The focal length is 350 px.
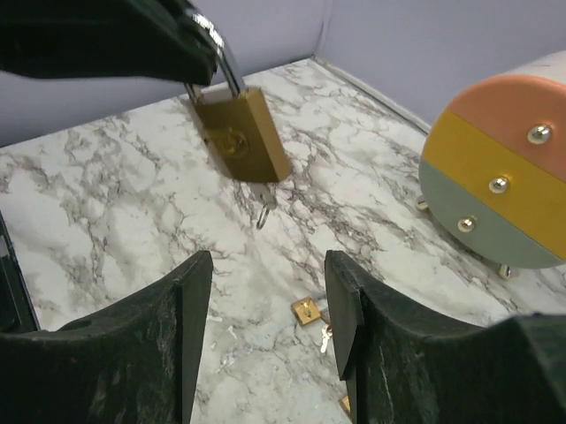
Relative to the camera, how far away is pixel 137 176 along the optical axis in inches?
21.98

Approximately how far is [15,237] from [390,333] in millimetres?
553

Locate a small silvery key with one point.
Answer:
[263,212]

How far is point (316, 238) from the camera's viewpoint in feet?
1.672

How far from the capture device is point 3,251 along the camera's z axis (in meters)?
0.448

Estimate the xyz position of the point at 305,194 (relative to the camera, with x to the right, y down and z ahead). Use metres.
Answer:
(0.034, -0.031, 0.564)

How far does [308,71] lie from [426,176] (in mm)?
454

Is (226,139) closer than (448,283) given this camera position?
Yes

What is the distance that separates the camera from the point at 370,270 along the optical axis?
1.579 feet

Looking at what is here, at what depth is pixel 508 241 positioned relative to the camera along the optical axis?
0.443m

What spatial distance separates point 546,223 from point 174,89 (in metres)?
0.685

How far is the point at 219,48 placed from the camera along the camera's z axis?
0.458 feet

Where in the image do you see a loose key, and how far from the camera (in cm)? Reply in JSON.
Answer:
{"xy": [324, 336], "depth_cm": 41.5}

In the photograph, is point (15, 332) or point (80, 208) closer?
point (15, 332)

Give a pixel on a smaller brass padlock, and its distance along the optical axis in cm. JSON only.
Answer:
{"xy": [306, 310], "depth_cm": 42.4}

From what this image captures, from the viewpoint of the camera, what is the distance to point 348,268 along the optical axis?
0.384 ft

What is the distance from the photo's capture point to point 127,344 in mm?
67

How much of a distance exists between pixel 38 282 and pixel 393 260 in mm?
466

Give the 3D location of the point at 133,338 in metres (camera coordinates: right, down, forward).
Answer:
(-0.031, 0.025, 0.070)

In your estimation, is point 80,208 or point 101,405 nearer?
point 101,405
